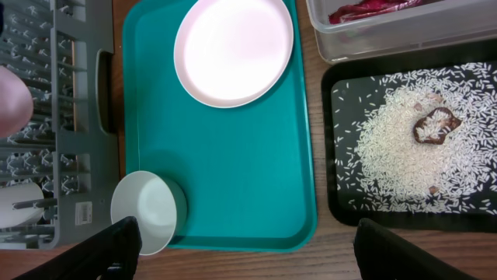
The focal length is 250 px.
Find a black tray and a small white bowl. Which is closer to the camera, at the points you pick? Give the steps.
Black tray: at (477, 51), depth ≈ 27.3 cm
Small white bowl: at (149, 199), depth ≈ 41.1 cm
Comparison: 27.3 < 41.1
Closer to the camera: black tray
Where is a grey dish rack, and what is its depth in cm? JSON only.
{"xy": [59, 155], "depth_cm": 35.6}
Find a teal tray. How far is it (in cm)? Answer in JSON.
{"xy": [234, 152], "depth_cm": 37.1}
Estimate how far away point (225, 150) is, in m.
0.38
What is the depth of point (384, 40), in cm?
26.3
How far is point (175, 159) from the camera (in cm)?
40.5
